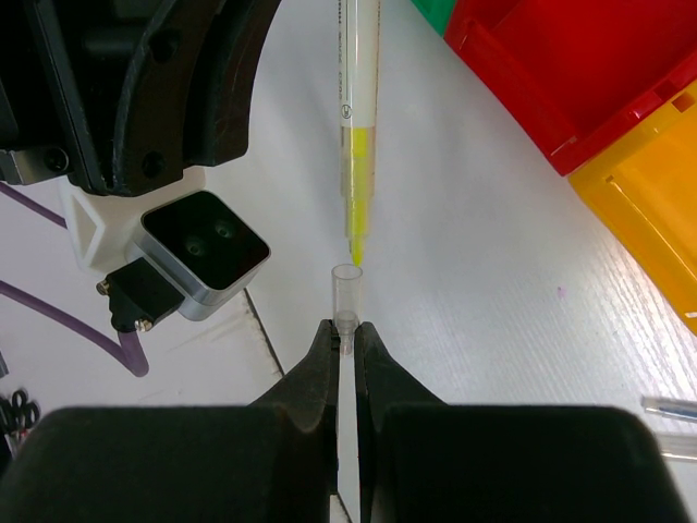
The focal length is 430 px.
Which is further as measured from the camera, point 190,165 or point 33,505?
point 190,165

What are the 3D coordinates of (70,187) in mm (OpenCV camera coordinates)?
(-87, -23, 129)

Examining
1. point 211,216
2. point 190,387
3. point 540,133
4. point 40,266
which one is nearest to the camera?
point 211,216

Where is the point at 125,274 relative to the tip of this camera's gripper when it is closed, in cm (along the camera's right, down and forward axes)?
(-7.8, -2.0, 0.1)

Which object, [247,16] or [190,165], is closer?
[247,16]

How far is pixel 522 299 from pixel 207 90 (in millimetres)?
258

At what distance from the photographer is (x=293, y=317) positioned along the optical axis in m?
0.406

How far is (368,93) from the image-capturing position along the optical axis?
10.4 cm

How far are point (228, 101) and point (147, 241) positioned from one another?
58 millimetres

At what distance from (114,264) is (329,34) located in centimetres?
27.3

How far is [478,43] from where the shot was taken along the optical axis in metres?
0.256

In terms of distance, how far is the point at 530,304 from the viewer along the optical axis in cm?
30.9

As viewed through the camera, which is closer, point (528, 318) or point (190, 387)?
point (528, 318)

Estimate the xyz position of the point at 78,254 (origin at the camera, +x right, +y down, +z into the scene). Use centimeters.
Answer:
(-9.5, -0.3, 14.6)

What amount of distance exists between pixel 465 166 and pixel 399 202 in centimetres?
5.8

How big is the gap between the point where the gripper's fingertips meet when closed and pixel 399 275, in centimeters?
20.7

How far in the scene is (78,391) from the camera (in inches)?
23.04

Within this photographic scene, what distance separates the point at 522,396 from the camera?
32.2 centimetres

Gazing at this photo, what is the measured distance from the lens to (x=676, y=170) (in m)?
0.254

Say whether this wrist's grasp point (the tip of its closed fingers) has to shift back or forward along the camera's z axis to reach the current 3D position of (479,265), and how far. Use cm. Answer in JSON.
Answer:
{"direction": "forward", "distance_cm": 17.2}

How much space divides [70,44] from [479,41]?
0.226m

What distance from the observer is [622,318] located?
0.284 meters

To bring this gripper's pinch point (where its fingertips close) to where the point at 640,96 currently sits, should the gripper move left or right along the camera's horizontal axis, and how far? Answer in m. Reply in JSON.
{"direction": "right", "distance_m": 0.137}

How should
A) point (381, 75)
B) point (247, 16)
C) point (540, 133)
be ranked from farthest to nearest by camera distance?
point (381, 75) → point (540, 133) → point (247, 16)

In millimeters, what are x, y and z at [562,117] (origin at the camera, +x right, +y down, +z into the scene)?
(119, -84, 243)

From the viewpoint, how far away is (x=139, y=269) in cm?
15.3

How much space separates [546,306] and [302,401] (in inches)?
10.55
